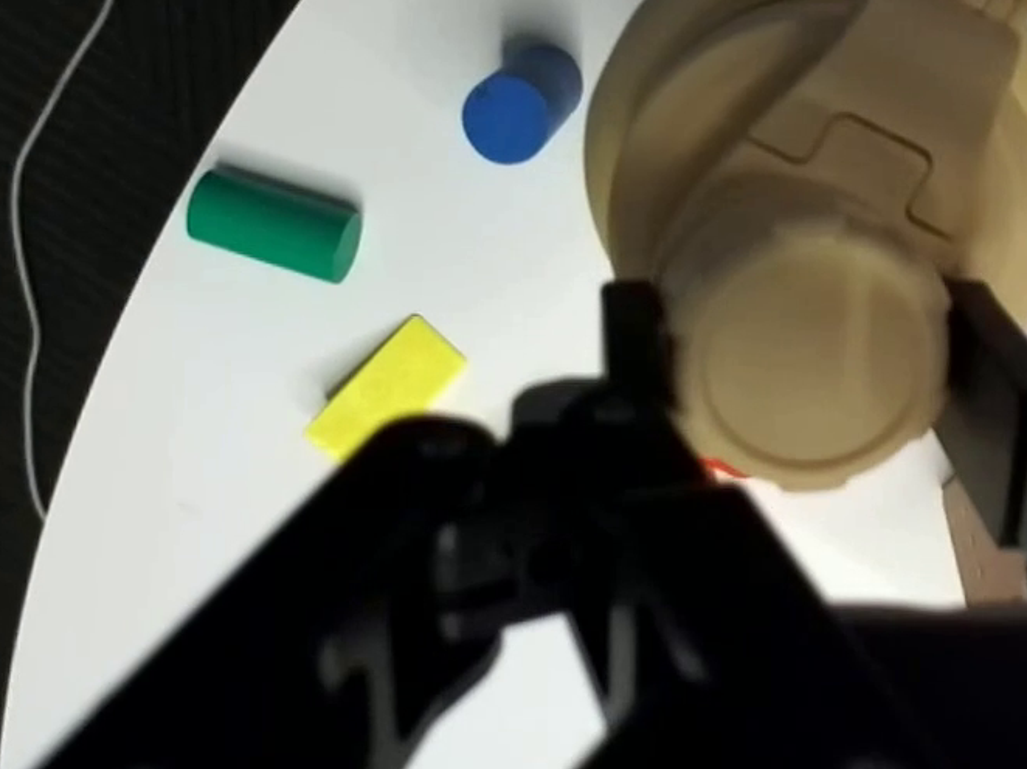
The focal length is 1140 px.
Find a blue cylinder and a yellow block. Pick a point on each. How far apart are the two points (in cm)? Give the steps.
Blue cylinder: at (517, 103), depth ≈ 35.8 cm
Yellow block: at (385, 385), depth ≈ 45.6 cm
Gap across the image ≈ 11.8 cm
Depth gap = 45.6 − 35.8 = 9.8 cm
Total distance = √(gap across the image² + depth gap²) = √(11.8² + 9.8²) = 15.3 cm
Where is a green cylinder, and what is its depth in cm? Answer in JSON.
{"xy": [272, 225], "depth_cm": 42.8}
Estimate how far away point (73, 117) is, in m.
1.312
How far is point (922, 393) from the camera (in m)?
0.152
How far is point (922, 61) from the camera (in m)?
0.171
